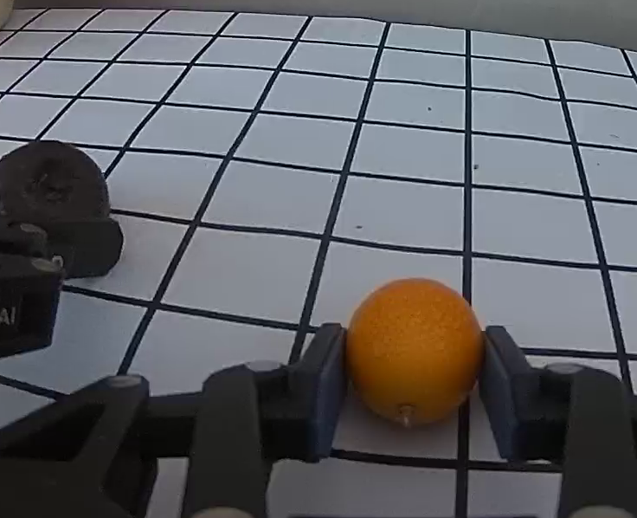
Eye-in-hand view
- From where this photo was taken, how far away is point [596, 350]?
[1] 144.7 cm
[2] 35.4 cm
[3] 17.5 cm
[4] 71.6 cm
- [3] 17.5 cm
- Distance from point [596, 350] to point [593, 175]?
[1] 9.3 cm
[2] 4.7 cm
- [1] 9.3 cm
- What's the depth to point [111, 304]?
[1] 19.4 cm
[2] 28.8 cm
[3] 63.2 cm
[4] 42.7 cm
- [1] 19.4 cm
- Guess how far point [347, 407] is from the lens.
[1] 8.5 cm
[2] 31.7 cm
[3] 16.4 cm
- [3] 16.4 cm
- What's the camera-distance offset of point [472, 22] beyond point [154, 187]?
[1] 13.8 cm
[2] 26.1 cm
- [1] 13.8 cm
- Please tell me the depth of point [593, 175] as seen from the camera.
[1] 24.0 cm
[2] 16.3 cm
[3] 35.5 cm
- [1] 24.0 cm
